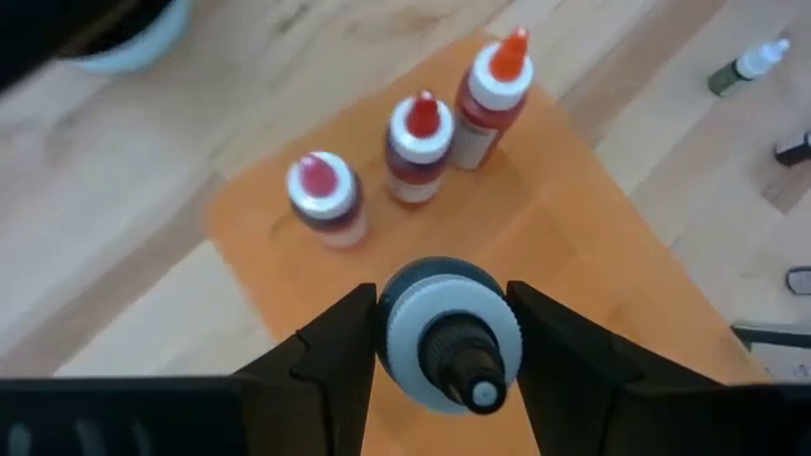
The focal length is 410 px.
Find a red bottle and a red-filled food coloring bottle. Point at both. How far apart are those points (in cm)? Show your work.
Red bottle: pixel (497, 81), depth ≈ 18.4 cm
Red-filled food coloring bottle: pixel (421, 124), depth ≈ 17.4 cm
Offset across the image ≈ 4.1 cm
Depth offset = 18.4 − 17.4 = 1.0 cm
Total distance = √(offset across the image² + depth offset²) = √(4.1² + 1.0²) = 4.2 cm
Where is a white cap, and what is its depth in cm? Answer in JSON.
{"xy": [325, 208], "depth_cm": 17.4}
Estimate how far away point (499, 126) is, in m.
0.21
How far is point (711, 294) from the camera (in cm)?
27.1
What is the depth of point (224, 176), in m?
0.27
